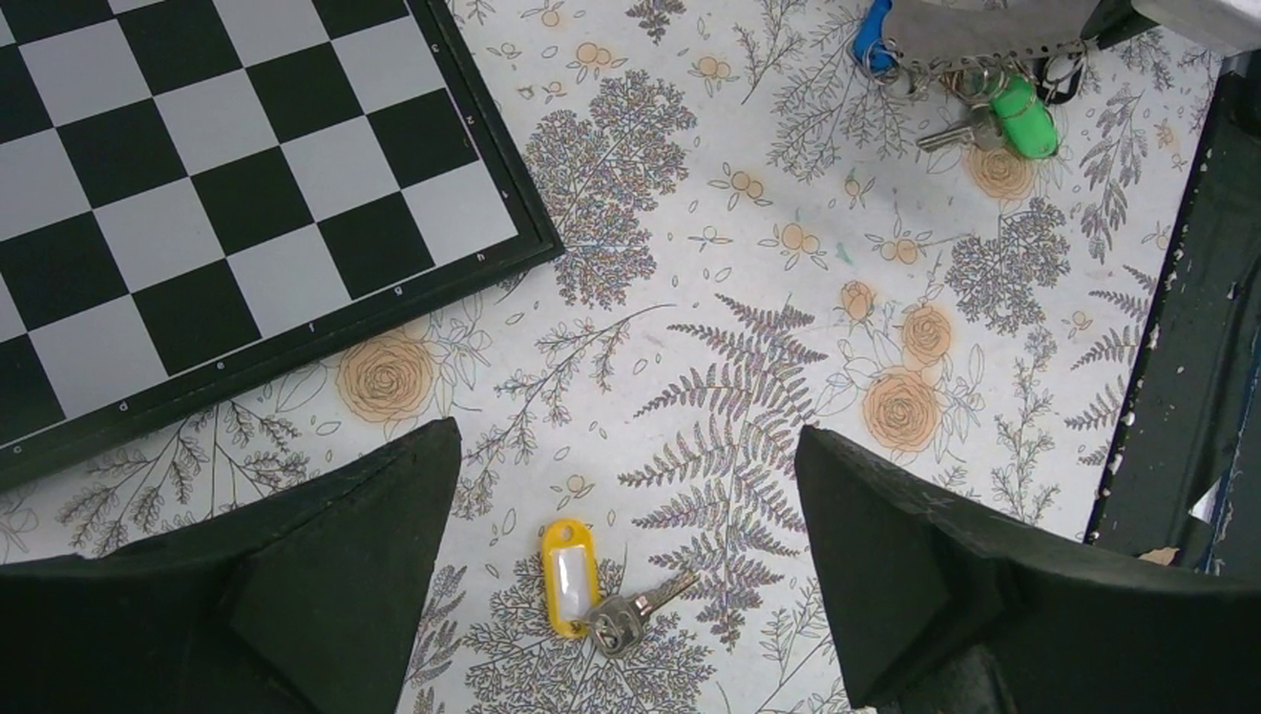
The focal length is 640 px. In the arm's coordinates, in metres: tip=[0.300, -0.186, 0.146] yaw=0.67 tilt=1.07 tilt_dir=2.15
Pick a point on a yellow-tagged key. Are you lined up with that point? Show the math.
Yellow-tagged key: pixel (571, 580)
Going straight down, the gripper lands at: (581, 462)
Gap right in the image ≈ -0.004 m
Gap up in the image ≈ -0.048 m
Image right, in the arm's axes = (cos(yaw), sin(yaw)) = (cos(0.67), sin(0.67)) = (0.784, 0.621)
Image up, in the arm's axes = (-sin(yaw), cos(yaw)) = (-0.621, 0.784)
Move = gap right · image right + gap up · image up = -0.004 · (0.784, 0.621) + (-0.048) · (-0.621, 0.784) = (0.027, -0.040) m
Goal = tip + move = (0.300, -0.186) + (0.027, -0.040) = (0.327, -0.226) m
Distance to move = √(0.027² + (-0.040)²) = 0.048 m
Lined up (within 0.02 m)? 0.048 ≥ 0.02, so no
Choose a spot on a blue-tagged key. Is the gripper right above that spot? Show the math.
Blue-tagged key: pixel (873, 58)
Going straight down, the gripper lands at: (581, 462)
Gap right in the image ≈ 0.146 m
Gap up in the image ≈ 0.207 m
Image right, in the arm's axes = (cos(yaw), sin(yaw)) = (cos(0.67), sin(0.67)) = (0.784, 0.621)
Image up, in the arm's axes = (-sin(yaw), cos(yaw)) = (-0.621, 0.784)
Move = gap right · image right + gap up · image up = 0.146 · (0.784, 0.621) + 0.207 · (-0.621, 0.784) = (-0.014, 0.253) m
Goal = tip + move = (0.300, -0.186) + (-0.014, 0.253) = (0.286, 0.067) m
Distance to move = √((-0.014)² + 0.253²) = 0.253 m
Lined up (within 0.02 m)? 0.253 ≥ 0.02, so no
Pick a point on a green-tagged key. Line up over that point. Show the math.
Green-tagged key: pixel (1017, 107)
Going straight down, the gripper lands at: (581, 462)
Gap right in the image ≈ 0.221 m
Gap up in the image ≈ 0.182 m
Image right, in the arm's axes = (cos(yaw), sin(yaw)) = (cos(0.67), sin(0.67)) = (0.784, 0.621)
Image up, in the arm's axes = (-sin(yaw), cos(yaw)) = (-0.621, 0.784)
Move = gap right · image right + gap up · image up = 0.221 · (0.784, 0.621) + 0.182 · (-0.621, 0.784) = (0.060, 0.280) m
Goal = tip + move = (0.300, -0.186) + (0.060, 0.280) = (0.360, 0.094) m
Distance to move = √(0.060² + 0.280²) = 0.286 m
Already lined up (within 0.02 m)? 0.286 ≥ 0.02, so no
